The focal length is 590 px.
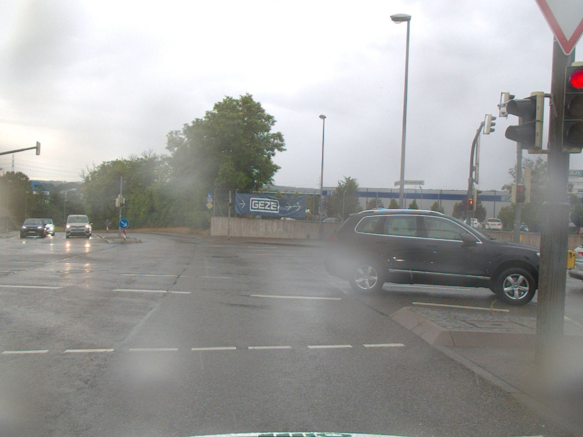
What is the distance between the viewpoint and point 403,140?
2001 centimetres

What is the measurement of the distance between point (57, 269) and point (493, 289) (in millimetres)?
12259

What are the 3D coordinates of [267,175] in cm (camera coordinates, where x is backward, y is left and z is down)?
(-4958, 200, -343)

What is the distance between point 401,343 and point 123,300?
5.58 metres

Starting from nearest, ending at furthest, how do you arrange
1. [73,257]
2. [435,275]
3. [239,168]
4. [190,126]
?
[435,275], [73,257], [239,168], [190,126]

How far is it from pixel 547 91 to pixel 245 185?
4209cm

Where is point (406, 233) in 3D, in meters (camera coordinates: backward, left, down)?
(-12.17, -2.35, 0.30)

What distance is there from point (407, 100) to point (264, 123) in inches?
1368

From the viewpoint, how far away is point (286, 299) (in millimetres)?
11166

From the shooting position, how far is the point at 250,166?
160 feet

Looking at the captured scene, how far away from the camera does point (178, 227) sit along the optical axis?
212ft

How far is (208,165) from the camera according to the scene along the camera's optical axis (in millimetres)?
54285

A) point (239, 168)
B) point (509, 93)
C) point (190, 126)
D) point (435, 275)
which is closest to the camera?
point (509, 93)

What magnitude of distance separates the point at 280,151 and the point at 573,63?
4464 cm

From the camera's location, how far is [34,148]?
40.8 metres

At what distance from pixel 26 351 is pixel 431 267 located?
7.86m

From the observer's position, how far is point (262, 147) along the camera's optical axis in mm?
48061

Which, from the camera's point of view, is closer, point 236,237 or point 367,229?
point 367,229

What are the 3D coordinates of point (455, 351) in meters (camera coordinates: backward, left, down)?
(-6.90, -1.90, 1.47)

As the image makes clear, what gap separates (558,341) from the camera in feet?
21.0

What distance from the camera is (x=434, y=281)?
12006 mm

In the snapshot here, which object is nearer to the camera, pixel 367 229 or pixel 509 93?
pixel 509 93

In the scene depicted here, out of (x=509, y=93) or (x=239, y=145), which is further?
(x=239, y=145)
